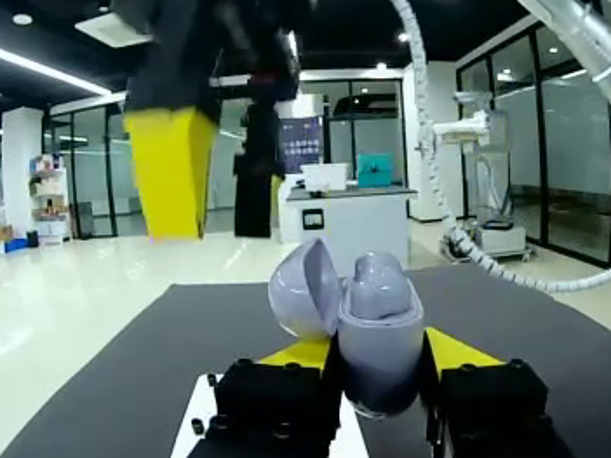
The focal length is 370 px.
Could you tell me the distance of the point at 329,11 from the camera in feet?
10.805

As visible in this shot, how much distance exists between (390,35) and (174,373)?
4277 mm

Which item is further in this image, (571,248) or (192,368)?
(571,248)

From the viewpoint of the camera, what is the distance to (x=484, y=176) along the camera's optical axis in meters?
3.283

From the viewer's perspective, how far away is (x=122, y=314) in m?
2.349

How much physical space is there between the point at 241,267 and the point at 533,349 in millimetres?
3084

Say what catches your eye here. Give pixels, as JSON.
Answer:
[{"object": "lid", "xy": [303, 289]}]

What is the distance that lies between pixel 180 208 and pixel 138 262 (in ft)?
13.531

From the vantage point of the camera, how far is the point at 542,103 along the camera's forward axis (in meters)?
2.913

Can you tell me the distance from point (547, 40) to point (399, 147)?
8.012ft

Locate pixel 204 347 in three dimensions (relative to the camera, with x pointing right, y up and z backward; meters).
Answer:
(-0.146, -0.163, -0.481)

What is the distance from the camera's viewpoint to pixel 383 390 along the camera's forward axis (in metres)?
0.093

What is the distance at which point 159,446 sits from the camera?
0.270m

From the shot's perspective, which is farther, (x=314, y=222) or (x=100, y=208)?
(x=100, y=208)

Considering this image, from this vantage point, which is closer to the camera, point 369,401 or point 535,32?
point 369,401

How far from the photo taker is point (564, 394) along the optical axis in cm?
25.5

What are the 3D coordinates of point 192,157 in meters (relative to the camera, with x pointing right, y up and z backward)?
(-0.036, 0.021, -0.108)

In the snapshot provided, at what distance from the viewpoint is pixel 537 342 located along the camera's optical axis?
36.5 cm
